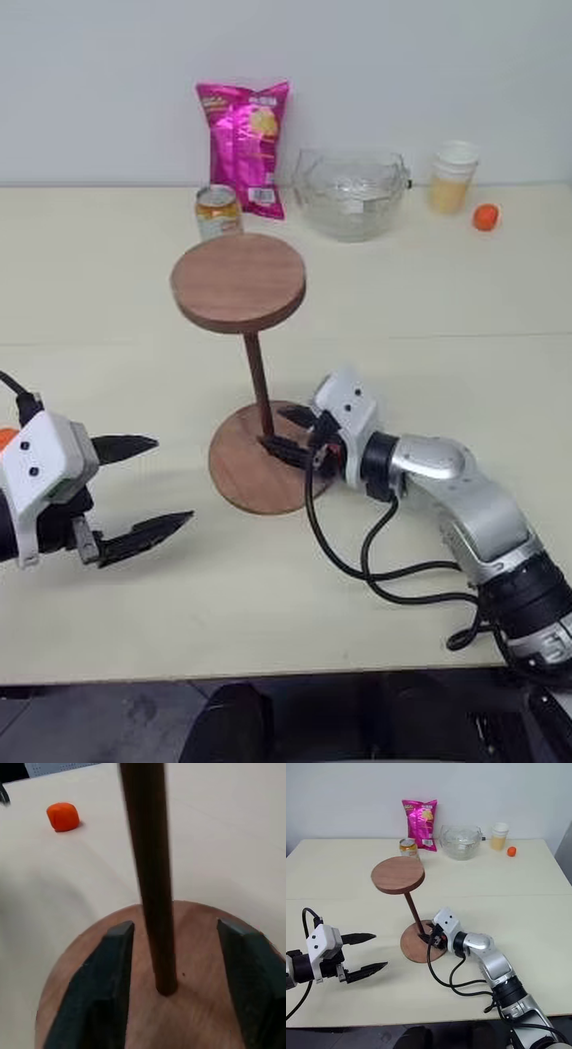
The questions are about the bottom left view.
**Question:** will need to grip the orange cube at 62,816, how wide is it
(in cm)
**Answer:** ~4.1 cm

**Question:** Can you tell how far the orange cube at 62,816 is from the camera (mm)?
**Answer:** ~321 mm

